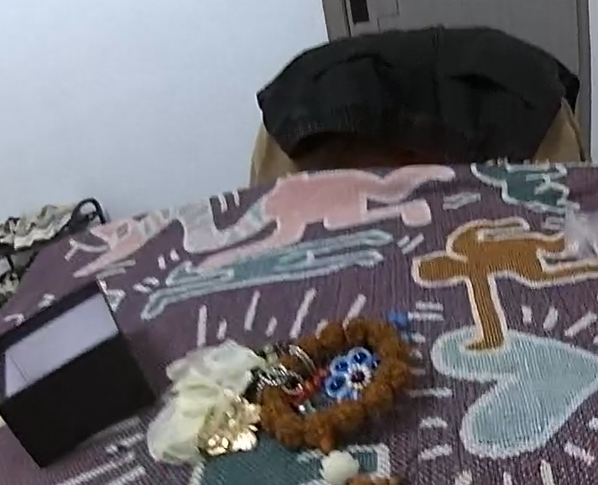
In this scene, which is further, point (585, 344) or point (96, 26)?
point (96, 26)

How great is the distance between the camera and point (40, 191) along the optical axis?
207.5 cm

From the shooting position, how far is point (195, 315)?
1.448 ft

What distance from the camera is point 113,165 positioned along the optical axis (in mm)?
1999

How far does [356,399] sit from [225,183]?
69.73 inches

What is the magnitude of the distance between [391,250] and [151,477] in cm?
28.1

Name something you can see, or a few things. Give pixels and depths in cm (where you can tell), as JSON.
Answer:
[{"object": "small white charm", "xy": [340, 468], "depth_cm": 24.0}, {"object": "cream scrunchie", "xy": [203, 395], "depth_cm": 30.6}, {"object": "brown bead bracelet", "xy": [319, 429]}]

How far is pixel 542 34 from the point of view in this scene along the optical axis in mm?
1575

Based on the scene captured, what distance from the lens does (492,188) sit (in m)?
0.525

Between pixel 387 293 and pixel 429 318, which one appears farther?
pixel 387 293

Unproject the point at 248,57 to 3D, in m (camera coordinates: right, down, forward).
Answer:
(-0.199, -0.665, 1.768)

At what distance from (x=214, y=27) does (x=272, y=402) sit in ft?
5.608

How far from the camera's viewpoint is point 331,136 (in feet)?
2.564

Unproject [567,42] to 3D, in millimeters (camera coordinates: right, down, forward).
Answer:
(891, -766, 1571)

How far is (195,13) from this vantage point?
67.43 inches

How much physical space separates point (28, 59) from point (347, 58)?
1.643m

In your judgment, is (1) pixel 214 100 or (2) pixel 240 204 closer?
(2) pixel 240 204

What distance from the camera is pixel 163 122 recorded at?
190.3 cm
